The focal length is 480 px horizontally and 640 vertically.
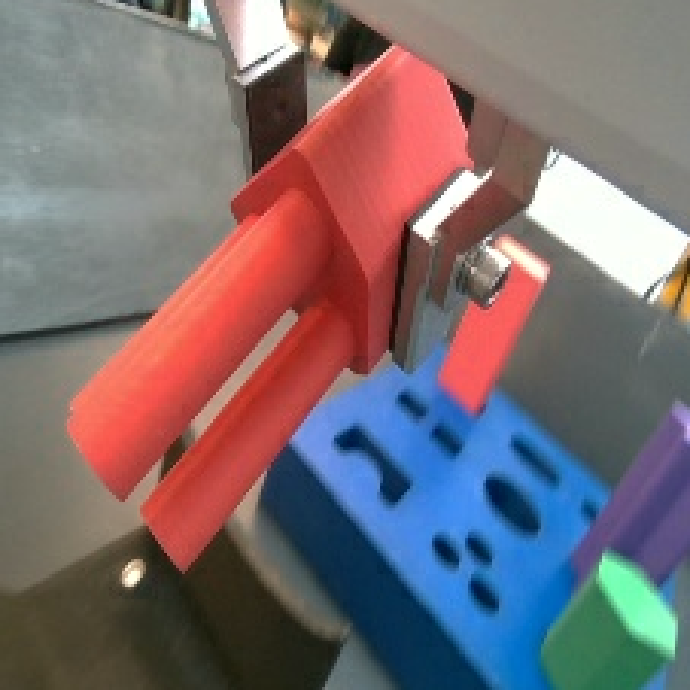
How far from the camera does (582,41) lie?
6.1 cm

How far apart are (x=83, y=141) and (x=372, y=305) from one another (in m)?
0.35

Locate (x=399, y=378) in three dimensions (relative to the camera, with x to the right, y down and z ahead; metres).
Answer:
(0.045, 0.021, 0.395)

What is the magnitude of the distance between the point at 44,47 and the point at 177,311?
37.2 centimetres

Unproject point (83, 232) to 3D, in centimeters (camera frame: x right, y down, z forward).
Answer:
(-20.5, -6.6, 36.1)

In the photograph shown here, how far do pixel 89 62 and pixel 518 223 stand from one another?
46.0 cm

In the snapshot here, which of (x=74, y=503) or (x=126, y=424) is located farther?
(x=74, y=503)

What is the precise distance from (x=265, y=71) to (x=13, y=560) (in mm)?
221

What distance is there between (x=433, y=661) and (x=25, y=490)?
233 millimetres

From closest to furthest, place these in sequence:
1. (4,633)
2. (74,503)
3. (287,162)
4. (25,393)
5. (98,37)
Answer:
(287,162) < (4,633) < (74,503) < (25,393) < (98,37)

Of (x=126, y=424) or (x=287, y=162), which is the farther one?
(x=287, y=162)

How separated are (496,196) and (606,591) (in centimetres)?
19.1

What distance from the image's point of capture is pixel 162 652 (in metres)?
0.22

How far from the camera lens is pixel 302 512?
0.29 m

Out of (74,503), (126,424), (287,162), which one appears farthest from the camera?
(74,503)

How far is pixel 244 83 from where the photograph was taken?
0.13m

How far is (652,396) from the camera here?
0.49 m

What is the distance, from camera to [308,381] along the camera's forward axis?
0.12 meters

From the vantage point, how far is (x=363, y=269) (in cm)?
11.1

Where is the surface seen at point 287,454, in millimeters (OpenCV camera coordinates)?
(-36, 51, 293)

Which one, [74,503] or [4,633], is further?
[74,503]

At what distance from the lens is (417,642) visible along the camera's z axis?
0.831ft

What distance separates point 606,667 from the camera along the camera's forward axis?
22.5cm
